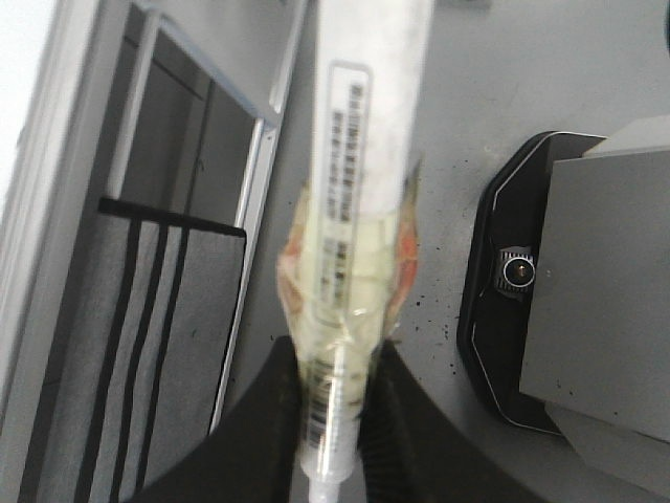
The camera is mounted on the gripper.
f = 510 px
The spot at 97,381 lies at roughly 378 mm from the camera.
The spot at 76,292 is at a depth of 348 mm.
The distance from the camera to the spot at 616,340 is 592 mm.
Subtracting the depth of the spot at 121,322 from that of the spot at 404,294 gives -288 mm.
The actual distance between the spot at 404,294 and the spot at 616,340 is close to 589 mm.
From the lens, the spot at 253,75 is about 572 mm away.
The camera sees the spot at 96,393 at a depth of 379 mm.
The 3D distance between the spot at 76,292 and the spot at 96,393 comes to 83 mm.
